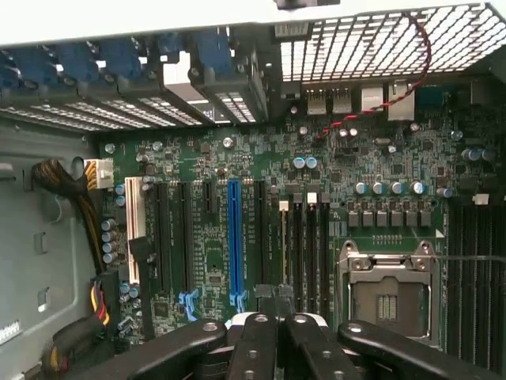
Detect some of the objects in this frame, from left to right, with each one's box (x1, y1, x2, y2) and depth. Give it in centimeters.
1. black cable bundle: [32, 159, 104, 274], 19.5 cm
2. green computer motherboard: [100, 107, 504, 355], 24.6 cm
3. white PCI slot: [125, 177, 145, 283], 24.7 cm
4. black memory slot: [153, 183, 172, 294], 25.3 cm
5. black memory slot: [178, 182, 194, 292], 25.1 cm
6. blue plastic latch: [185, 289, 199, 321], 24.8 cm
7. blue plastic latch: [192, 28, 232, 75], 12.5 cm
8. blue PCIe slot: [228, 180, 247, 313], 24.4 cm
9. black memory slot: [254, 180, 270, 283], 24.0 cm
10. black expansion slot: [290, 194, 304, 313], 24.6 cm
11. black memory slot: [306, 206, 318, 314], 24.4 cm
12. black memory slot: [319, 203, 330, 324], 24.2 cm
13. metal CPU socket: [338, 240, 440, 345], 23.7 cm
14. silver capacitor: [390, 181, 403, 195], 22.7 cm
15. silver capacitor: [436, 188, 453, 199], 22.5 cm
16. black memory slot: [447, 198, 463, 357], 23.0 cm
17. black memory slot: [461, 207, 478, 363], 23.1 cm
18. black memory slot: [475, 206, 492, 368], 22.9 cm

